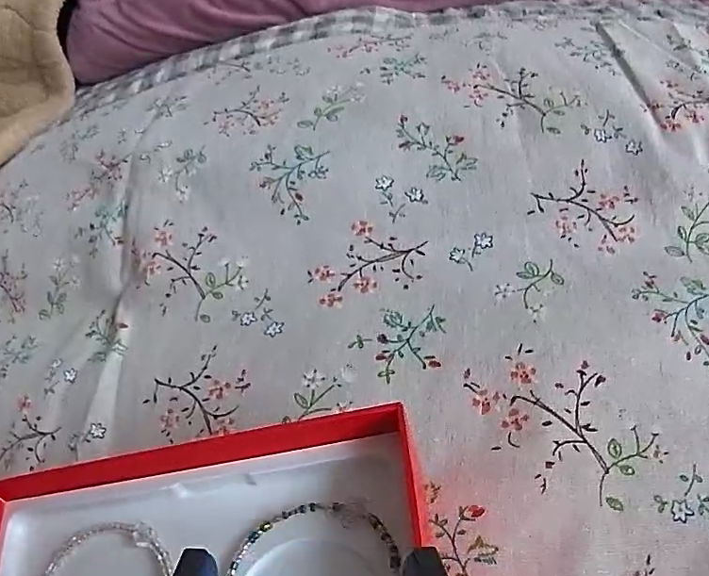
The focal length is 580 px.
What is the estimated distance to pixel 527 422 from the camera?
0.217m

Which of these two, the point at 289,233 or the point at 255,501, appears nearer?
the point at 255,501

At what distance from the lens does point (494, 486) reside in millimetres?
204

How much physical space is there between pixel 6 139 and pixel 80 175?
6.16 inches

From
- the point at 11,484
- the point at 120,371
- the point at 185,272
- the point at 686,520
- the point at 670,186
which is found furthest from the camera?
the point at 185,272

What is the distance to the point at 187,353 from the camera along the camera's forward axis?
11.36 inches

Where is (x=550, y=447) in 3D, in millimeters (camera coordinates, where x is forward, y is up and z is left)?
(208, -58, -76)

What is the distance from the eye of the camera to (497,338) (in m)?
0.243

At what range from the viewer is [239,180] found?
335 millimetres

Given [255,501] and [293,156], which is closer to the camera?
[255,501]

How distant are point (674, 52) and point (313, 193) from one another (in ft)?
0.839

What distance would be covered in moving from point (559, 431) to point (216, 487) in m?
0.132

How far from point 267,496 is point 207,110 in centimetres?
29.0

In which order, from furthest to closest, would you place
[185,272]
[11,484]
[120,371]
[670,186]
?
1. [185,272]
2. [120,371]
3. [670,186]
4. [11,484]

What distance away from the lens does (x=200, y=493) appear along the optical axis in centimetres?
19.5

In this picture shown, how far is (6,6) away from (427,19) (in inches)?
16.42

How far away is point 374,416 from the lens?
0.181 meters

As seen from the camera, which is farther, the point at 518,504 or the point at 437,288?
the point at 437,288

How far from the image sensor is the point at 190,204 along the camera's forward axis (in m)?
0.342

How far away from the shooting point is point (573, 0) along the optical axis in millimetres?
437

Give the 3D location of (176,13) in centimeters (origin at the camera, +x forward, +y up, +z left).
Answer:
(51.6, 28.3, 16.7)

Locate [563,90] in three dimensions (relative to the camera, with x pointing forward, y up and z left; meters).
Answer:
(0.314, 0.121, -0.121)

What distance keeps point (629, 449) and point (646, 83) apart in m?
0.224
